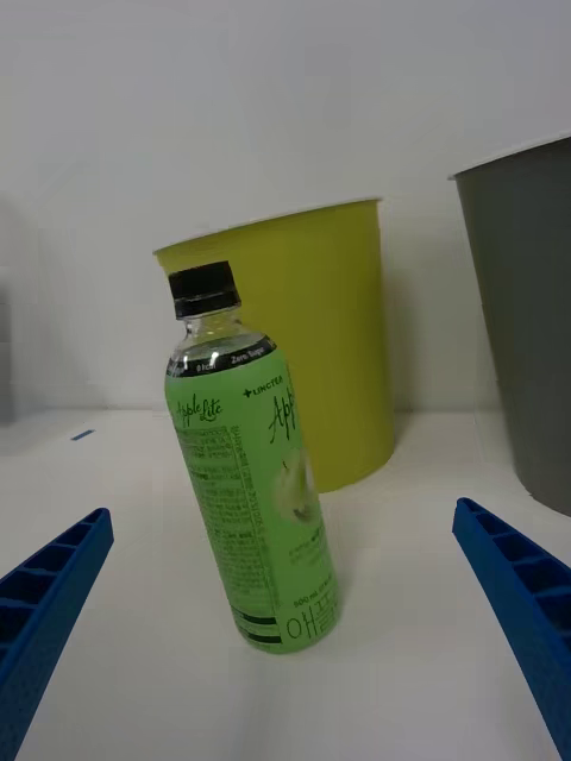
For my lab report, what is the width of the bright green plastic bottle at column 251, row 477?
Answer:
5.9 cm
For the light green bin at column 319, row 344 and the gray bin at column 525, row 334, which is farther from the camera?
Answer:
the light green bin
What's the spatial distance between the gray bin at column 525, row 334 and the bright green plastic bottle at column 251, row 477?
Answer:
18.7 cm
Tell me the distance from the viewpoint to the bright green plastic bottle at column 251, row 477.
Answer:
21.9 cm
